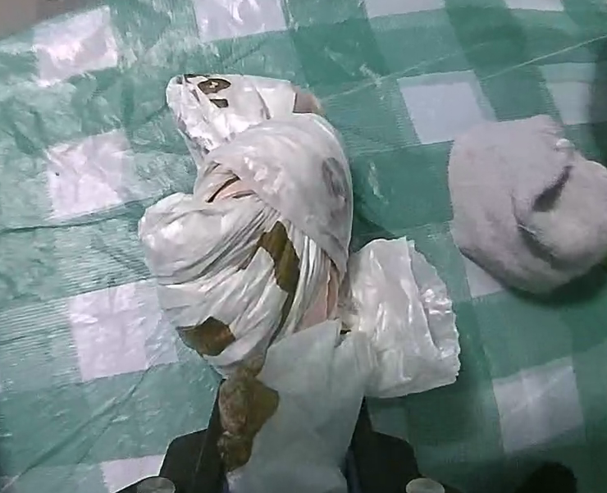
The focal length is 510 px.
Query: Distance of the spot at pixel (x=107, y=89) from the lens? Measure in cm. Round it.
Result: 19
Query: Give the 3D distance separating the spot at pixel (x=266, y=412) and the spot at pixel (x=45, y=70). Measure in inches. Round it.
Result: 7
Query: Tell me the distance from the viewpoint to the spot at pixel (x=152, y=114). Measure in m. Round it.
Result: 0.19
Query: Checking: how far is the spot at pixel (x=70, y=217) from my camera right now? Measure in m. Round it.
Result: 0.18
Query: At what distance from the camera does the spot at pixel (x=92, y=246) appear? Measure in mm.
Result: 175
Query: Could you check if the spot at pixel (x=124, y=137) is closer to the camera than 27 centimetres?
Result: yes
